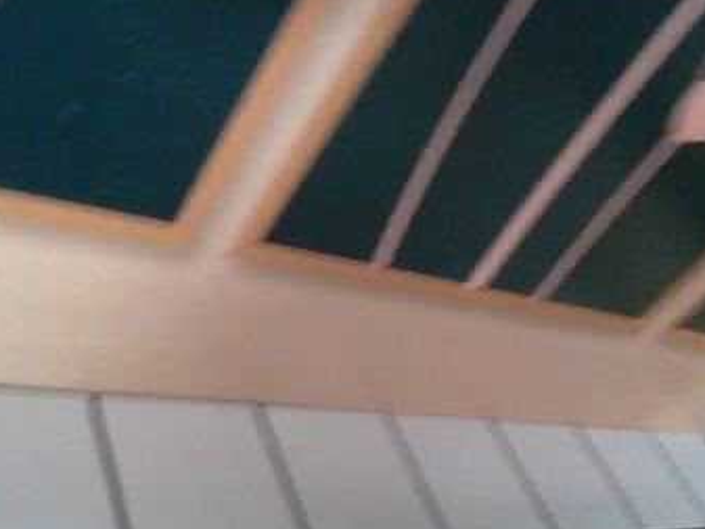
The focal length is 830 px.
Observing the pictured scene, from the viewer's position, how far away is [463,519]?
0.492m

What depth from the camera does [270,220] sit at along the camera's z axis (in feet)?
1.220

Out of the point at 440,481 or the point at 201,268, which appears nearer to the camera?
the point at 201,268

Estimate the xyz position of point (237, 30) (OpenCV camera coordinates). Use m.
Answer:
(-0.041, -0.083, 0.302)

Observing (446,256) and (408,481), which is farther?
(408,481)

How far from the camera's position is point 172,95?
309mm

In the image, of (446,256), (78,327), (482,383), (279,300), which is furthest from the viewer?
(482,383)

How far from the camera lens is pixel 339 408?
0.503 m

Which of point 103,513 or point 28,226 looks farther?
point 103,513

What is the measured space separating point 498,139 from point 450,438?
0.232m

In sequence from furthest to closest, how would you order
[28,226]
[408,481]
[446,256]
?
[408,481], [446,256], [28,226]

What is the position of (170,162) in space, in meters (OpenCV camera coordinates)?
(-0.072, -0.040, 0.328)

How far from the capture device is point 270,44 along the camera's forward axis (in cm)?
31.1

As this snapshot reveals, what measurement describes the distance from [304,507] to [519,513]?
0.171 m

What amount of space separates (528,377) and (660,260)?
11.2 centimetres

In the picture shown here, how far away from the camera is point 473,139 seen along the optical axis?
0.387 meters

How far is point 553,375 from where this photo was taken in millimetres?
577

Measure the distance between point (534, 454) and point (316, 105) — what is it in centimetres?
35.2

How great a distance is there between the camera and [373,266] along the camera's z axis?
42.2 cm

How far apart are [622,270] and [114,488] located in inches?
12.80

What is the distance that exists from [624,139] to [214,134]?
214 mm

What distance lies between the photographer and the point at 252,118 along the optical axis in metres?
0.330

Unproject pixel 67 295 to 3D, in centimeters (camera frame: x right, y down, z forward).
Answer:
(-12.4, 1.4, 35.4)
